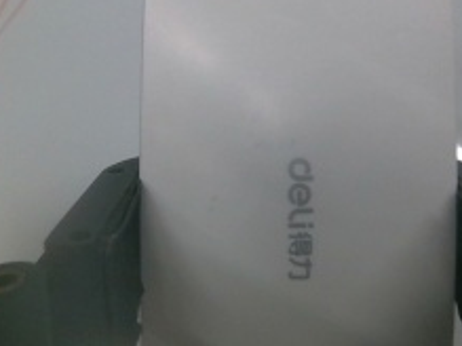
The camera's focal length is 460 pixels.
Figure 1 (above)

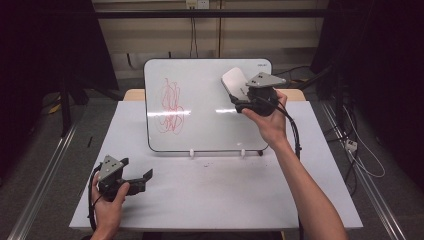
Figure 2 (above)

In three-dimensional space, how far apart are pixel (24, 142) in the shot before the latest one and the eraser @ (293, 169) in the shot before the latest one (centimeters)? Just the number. 16.9
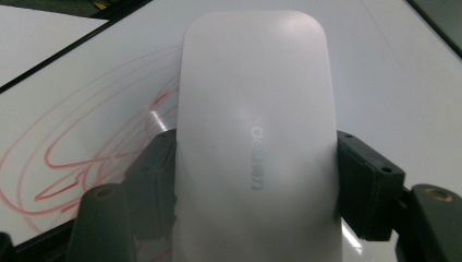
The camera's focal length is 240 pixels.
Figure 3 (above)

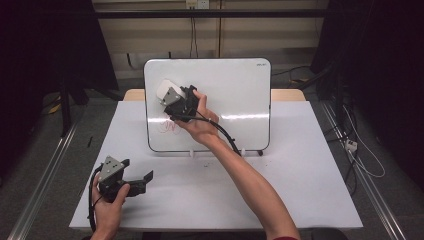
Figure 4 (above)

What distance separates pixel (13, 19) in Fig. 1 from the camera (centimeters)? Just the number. 22.8
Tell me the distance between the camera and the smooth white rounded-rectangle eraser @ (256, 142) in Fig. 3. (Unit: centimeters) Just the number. 8.5
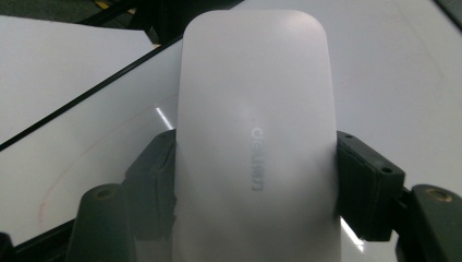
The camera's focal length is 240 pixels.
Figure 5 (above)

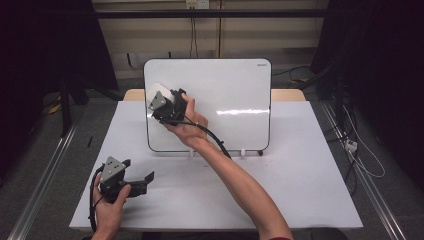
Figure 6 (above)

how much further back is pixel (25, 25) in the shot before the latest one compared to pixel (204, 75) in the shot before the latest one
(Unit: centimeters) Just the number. 15.6
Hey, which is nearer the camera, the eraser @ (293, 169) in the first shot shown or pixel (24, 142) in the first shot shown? eraser @ (293, 169) in the first shot shown
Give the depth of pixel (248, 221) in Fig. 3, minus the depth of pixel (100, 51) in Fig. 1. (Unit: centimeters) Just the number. -12.8
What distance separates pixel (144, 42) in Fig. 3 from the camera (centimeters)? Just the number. 12.6
